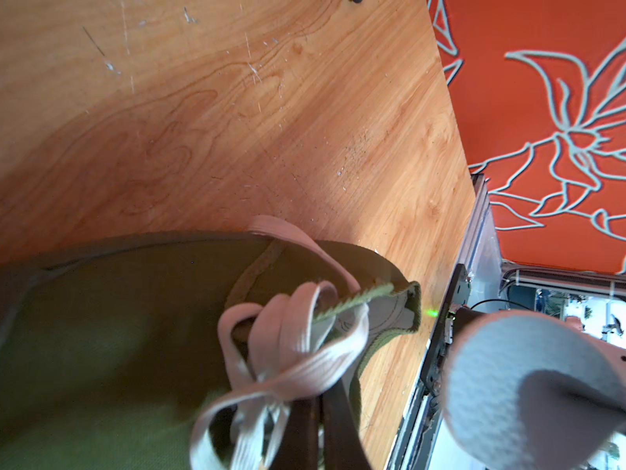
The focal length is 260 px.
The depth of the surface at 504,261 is 68 centimeters.
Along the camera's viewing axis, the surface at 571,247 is 55 centimeters out.
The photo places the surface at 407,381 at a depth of 34 centimeters.
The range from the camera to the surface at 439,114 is 38 centimeters.
